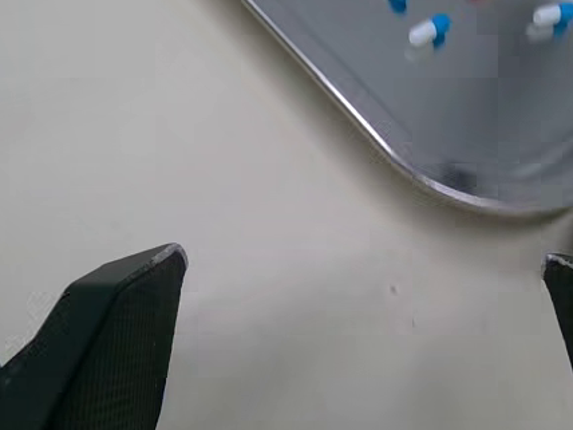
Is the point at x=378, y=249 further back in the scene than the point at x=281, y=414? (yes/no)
Yes
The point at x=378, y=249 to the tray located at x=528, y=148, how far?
The 3D distance between the point at x=378, y=249 and the tray located at x=528, y=148 comes to 73 mm.
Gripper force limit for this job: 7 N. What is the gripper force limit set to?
7 N
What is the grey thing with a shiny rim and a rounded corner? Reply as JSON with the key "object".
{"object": "tray"}
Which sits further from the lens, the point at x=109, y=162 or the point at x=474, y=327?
Out of the point at x=474, y=327 and the point at x=109, y=162, the one further from the camera is the point at x=109, y=162.
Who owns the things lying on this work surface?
Can't tell from the photo.
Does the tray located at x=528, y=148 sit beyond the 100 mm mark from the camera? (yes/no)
Yes
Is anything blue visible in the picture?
Yes, there is.
